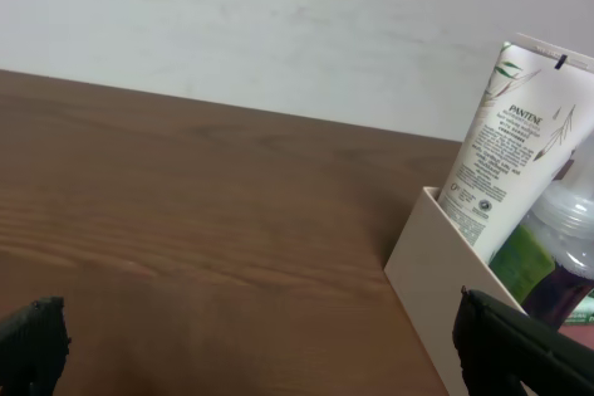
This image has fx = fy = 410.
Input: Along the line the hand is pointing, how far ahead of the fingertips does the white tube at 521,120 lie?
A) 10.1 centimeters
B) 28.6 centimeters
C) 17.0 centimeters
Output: C) 17.0 centimeters
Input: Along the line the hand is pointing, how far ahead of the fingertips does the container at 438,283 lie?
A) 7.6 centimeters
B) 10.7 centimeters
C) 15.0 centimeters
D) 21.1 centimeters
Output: C) 15.0 centimeters
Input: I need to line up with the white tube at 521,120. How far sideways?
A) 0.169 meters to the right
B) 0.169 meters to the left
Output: A) 0.169 meters to the right
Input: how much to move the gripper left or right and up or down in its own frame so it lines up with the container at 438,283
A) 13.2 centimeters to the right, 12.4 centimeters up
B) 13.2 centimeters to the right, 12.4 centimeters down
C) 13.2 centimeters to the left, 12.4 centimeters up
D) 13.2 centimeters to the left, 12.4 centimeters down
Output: B) 13.2 centimeters to the right, 12.4 centimeters down
